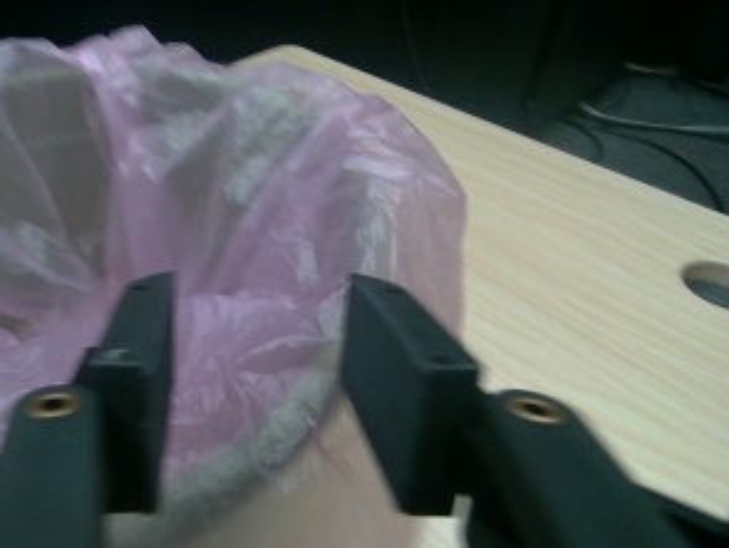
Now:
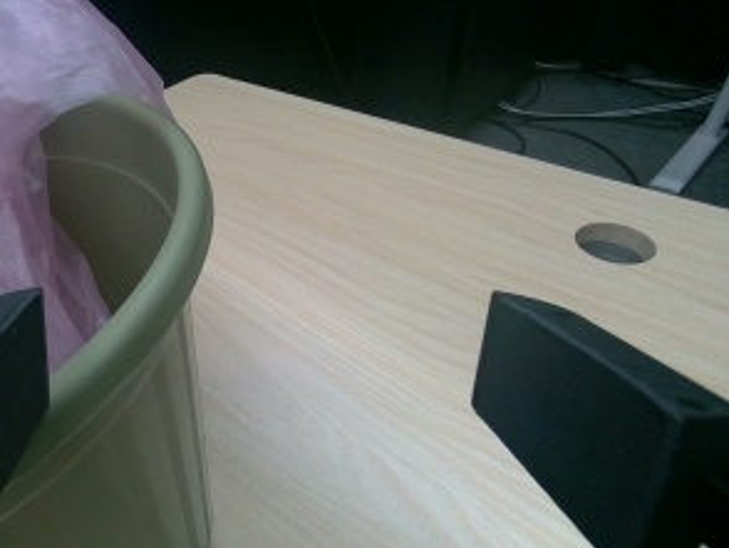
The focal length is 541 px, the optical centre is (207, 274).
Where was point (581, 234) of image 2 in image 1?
[688, 271]
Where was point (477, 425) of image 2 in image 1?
hidden
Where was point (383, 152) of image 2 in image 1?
[477, 155]
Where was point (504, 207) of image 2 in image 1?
[604, 231]
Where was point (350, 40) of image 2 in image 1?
[434, 22]
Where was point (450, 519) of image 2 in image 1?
out of view
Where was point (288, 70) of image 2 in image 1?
[363, 46]
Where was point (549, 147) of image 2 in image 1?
[627, 158]
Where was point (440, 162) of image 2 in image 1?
[537, 173]
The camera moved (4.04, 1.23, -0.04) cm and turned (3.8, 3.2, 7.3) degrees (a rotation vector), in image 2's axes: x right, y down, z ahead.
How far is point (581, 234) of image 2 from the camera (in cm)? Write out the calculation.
In image 1: (688, 271)
Lens distortion: small
Corrected for the turn = (688, 271) rotated by (-3.8, -3.2, -7.3) degrees = (634, 250)
Disparity in x = 634 − 581 = 53 px
Pixels from centre = 634 − 207 = 427 px
Depth = (focal length × move right − pixels from centre × move ahead) / disparity = (541 × 4.04 − 427 × (-0.04)) / 53 = (2185.64 − (-17.08)) / 53 = 2202.72 / 53 = 41.6 cm
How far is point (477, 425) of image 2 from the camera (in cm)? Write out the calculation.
In image 1: hidden, so can't triangulate
Estimated depth ≈ 30.3 cm
